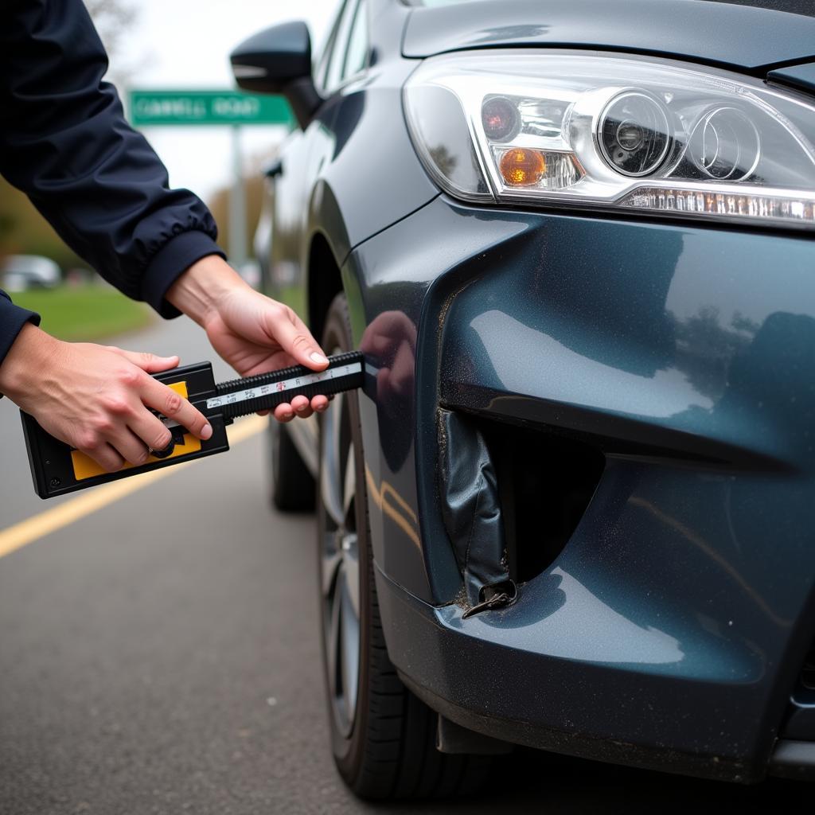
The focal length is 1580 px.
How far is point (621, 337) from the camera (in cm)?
145.9
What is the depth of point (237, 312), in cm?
183.2
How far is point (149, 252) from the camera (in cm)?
183.1
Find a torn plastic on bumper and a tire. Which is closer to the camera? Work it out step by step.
Torn plastic on bumper: at (473, 514), depth ≈ 155.8 cm
Tire: at (366, 669), depth ≈ 180.9 cm
Compare the depths: 155.8 < 180.9
Answer: torn plastic on bumper
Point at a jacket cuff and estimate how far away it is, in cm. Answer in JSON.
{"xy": [174, 267], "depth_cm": 184.5}
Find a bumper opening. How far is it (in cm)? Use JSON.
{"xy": [511, 496], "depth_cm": 160.0}
